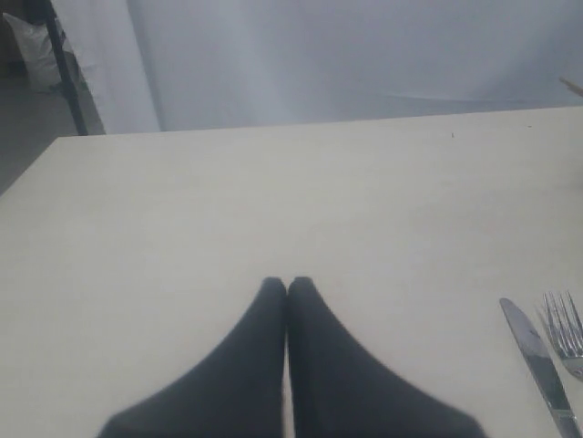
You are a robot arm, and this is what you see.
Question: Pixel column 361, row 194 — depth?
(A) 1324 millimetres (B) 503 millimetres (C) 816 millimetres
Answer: (B) 503 millimetres

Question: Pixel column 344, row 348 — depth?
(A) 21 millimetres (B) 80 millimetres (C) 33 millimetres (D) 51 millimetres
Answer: (B) 80 millimetres

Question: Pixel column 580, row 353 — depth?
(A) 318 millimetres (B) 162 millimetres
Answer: (A) 318 millimetres

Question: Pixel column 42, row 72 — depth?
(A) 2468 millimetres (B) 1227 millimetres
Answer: (A) 2468 millimetres

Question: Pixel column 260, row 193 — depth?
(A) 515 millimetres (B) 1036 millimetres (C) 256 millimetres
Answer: (A) 515 millimetres

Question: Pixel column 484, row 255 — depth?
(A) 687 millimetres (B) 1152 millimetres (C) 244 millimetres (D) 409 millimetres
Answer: (D) 409 millimetres

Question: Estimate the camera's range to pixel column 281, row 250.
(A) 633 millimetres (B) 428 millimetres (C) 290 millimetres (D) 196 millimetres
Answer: (B) 428 millimetres

